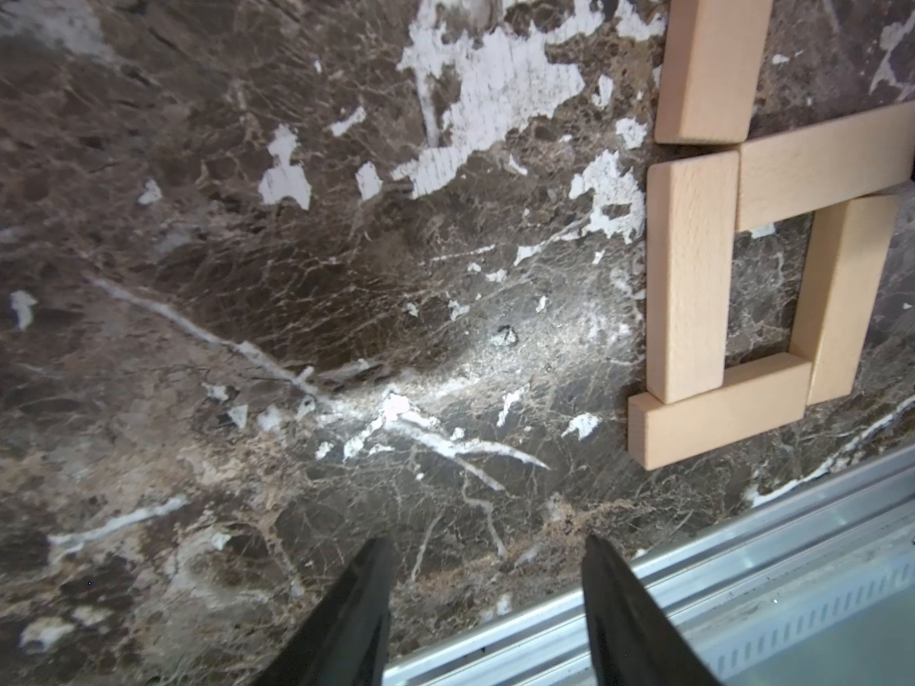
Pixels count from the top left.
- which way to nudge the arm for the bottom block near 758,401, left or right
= right
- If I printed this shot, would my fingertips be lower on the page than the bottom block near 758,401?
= yes
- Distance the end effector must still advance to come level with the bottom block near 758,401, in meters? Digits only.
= 0.09
